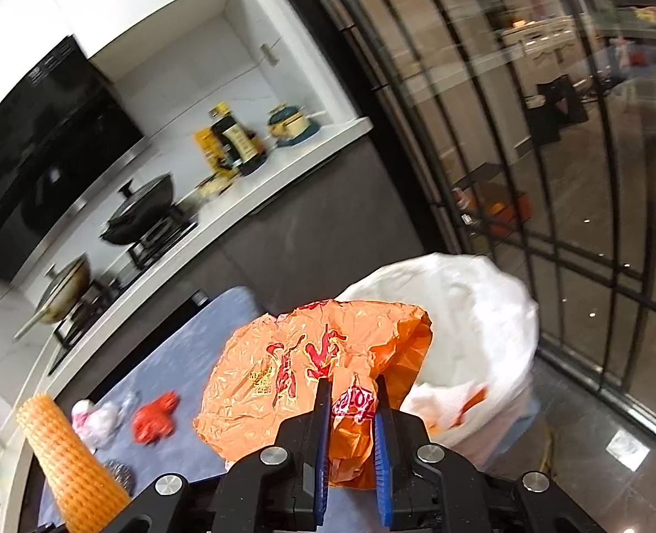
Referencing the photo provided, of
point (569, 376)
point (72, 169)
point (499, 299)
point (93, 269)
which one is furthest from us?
point (93, 269)

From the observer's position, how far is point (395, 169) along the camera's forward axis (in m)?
1.010

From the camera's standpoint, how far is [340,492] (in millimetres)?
226

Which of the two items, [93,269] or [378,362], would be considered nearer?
[378,362]

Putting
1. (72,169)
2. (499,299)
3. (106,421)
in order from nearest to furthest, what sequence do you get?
(499,299) → (106,421) → (72,169)

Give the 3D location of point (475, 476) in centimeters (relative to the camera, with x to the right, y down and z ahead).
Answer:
(3.2, 4.5, 5.9)

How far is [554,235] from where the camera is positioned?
0.616 metres

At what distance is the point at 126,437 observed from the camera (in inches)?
16.97

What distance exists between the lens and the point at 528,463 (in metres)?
0.366

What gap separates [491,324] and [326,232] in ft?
2.429

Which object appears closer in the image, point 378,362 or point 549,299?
point 378,362

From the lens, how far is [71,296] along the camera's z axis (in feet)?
3.052

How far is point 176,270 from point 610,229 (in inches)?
38.55

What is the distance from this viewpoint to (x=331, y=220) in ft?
3.213

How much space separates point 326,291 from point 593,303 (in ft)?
2.442

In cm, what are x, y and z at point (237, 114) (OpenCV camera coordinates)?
(-37.9, -64.1, 130.0)

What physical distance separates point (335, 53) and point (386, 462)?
1011 mm

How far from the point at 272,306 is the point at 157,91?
3.311 feet

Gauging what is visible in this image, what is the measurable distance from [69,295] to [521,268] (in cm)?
139.6

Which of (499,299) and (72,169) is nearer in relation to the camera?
(499,299)

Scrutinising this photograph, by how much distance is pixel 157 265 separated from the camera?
2.809 feet

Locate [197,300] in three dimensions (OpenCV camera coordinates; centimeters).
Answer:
(-36.2, 8.8, 90.0)

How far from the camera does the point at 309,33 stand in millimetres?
824
